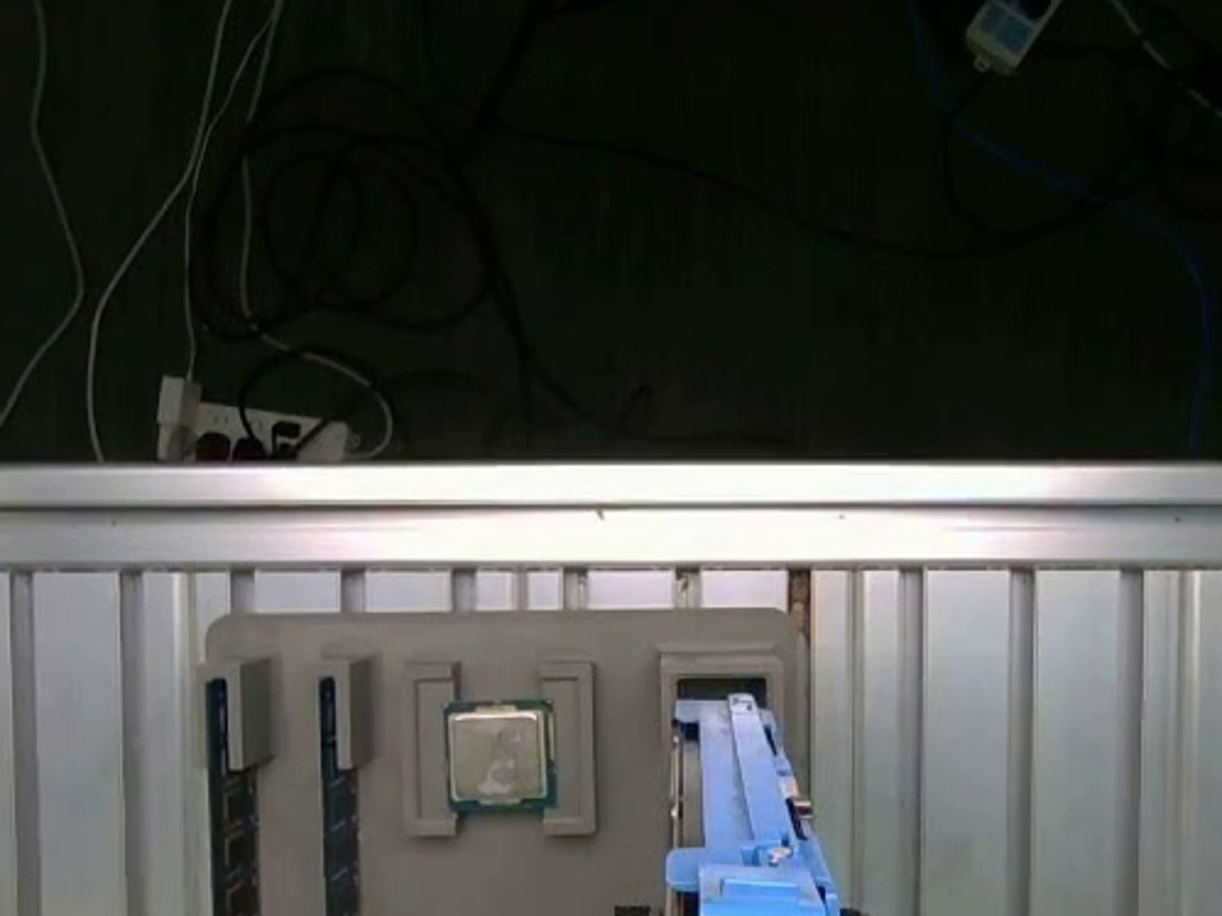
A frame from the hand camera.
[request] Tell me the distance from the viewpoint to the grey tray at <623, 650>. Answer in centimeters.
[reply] ~33.9 cm.
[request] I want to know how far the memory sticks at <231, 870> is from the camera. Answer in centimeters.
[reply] ~32.3 cm.
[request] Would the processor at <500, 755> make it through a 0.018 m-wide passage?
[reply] No.
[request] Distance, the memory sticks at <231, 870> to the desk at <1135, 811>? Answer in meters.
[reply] ~0.318 m.
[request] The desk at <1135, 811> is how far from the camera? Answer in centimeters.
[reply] ~35.2 cm.
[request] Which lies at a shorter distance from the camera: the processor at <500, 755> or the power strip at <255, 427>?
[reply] The processor.
